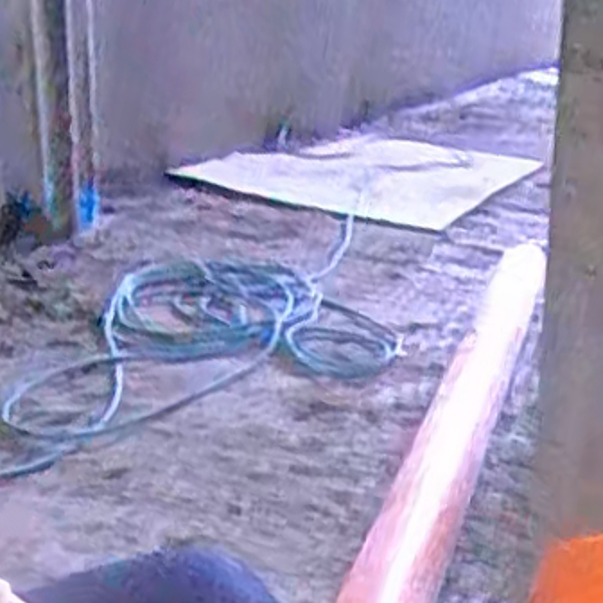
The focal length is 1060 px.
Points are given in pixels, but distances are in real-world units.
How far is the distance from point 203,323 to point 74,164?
741 millimetres

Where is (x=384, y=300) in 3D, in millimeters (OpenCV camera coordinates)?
(156, -2, 1982)

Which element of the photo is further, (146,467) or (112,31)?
(112,31)

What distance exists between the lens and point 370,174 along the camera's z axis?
2917 millimetres

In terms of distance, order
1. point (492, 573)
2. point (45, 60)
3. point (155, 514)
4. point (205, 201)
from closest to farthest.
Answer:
point (492, 573) < point (155, 514) < point (45, 60) < point (205, 201)

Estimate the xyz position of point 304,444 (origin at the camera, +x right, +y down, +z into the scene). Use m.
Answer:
(0.003, 0.186, 1.375)

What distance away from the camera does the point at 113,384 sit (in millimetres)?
1596

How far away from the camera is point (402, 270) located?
2136mm

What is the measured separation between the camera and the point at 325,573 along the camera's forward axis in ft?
3.732

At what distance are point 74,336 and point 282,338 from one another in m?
0.341

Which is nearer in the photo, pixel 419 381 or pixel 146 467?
pixel 146 467

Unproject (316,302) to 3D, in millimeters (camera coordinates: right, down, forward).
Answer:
(28, 2, 1920)

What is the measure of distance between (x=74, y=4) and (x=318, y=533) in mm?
1607

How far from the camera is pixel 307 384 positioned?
5.040ft

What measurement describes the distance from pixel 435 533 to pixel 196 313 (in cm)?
86.7

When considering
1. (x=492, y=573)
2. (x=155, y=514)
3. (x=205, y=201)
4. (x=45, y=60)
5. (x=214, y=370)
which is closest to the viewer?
(x=492, y=573)

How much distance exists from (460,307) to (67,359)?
0.668 metres

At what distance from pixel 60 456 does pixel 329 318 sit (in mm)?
673

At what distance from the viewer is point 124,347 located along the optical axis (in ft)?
5.597

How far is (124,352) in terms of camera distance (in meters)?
1.686

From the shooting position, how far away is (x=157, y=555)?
4.038 ft

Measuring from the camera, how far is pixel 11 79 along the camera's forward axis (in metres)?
2.308

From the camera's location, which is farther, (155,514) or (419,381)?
(419,381)
